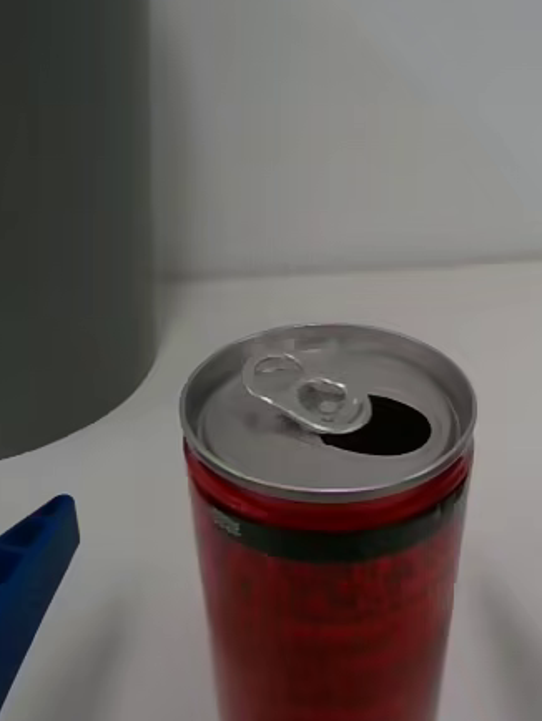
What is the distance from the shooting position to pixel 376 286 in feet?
1.329

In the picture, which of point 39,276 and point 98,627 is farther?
point 39,276

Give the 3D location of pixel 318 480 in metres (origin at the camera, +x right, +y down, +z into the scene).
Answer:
(0.007, 0.018, 0.098)

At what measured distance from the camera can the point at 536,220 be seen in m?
0.421

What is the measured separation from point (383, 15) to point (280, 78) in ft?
0.223

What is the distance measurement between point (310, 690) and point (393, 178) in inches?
13.42

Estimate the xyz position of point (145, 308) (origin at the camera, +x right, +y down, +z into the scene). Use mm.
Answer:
(-59, -25, 312)

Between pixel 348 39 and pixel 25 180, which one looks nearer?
pixel 25 180

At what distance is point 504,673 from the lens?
177 mm

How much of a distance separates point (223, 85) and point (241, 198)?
0.068 metres

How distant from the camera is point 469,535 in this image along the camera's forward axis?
221 millimetres

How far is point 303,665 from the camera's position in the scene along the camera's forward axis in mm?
113

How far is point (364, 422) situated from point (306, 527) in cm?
2.2

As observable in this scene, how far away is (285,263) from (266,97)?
105 millimetres

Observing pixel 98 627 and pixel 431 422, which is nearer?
pixel 431 422

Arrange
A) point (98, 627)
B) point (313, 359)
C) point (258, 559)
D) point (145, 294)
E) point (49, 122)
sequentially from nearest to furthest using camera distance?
point (258, 559)
point (313, 359)
point (98, 627)
point (49, 122)
point (145, 294)

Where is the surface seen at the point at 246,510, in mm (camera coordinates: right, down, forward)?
(-4, 23, 101)

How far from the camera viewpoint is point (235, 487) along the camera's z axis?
10.1cm

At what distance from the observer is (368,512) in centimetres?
9.7

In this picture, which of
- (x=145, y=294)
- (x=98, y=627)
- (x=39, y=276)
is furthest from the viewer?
(x=145, y=294)

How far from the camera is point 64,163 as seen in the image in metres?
0.232

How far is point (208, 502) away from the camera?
0.351 feet

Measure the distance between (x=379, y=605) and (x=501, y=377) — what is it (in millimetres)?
224
